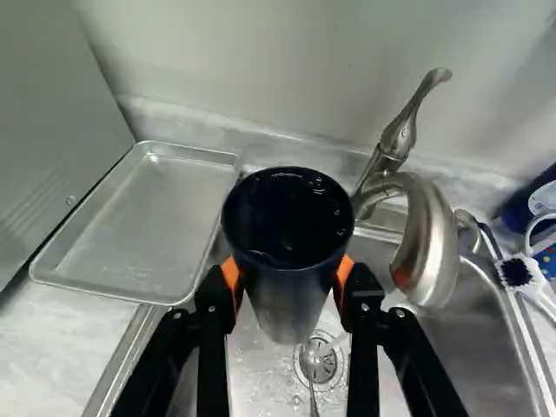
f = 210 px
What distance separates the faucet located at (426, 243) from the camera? Approximately 16.9 cm.
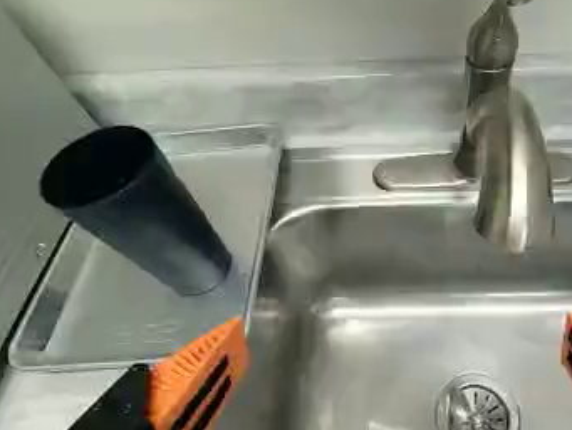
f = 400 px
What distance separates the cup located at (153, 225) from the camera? Approximately 37.7 cm.
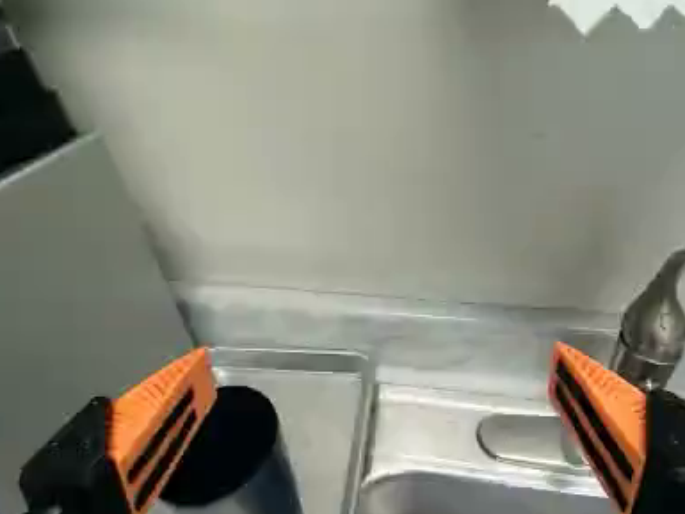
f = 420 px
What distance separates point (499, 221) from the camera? Approximately 42.1 cm.
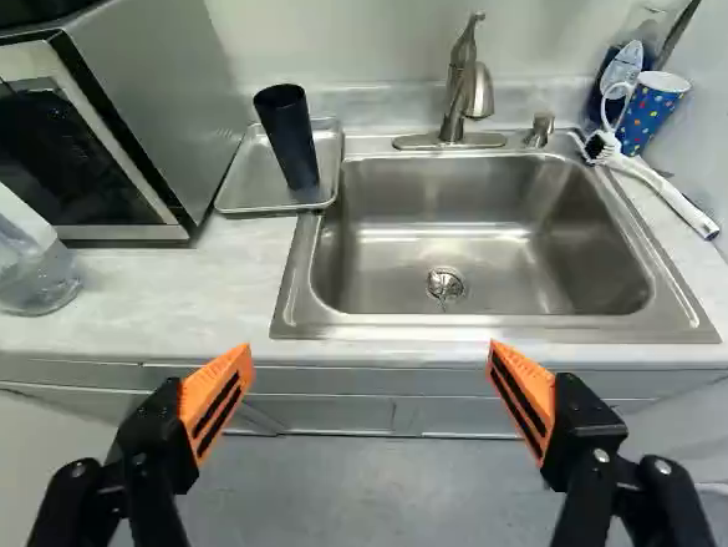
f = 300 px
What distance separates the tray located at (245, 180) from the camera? Approximately 65.1 cm.
